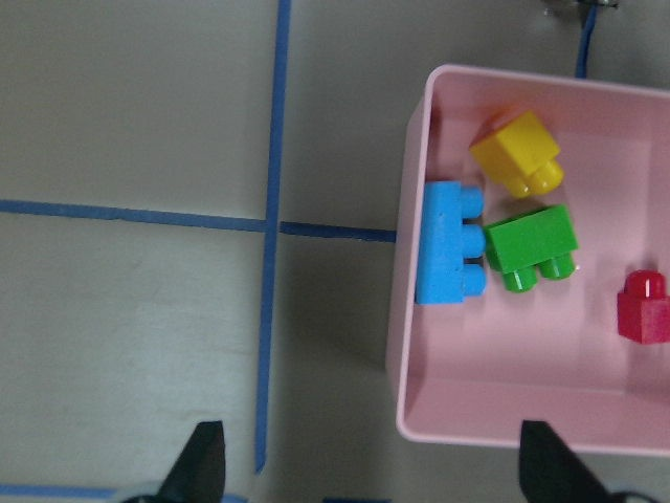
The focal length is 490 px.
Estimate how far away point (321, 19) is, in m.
0.390
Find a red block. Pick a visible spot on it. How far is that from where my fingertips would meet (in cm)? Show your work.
Where the fingertips would meet: at (375, 427), depth ~ 16.0 cm
Red block: at (643, 303), depth ~ 38.9 cm
Ahead = object depth - fingertip depth = 38.9 - 16.0 = 22.9 cm
Right of the fingertips ~ 23.3 cm
Down from the fingertips ~ -1.7 cm
Total distance = sqrt(ahead**2 + right**2 + down**2) = sqrt(22.9**2 + 23.3**2 + (-1.7)**2) = 32.7 cm
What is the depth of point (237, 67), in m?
0.389
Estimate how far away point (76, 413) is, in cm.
40.4
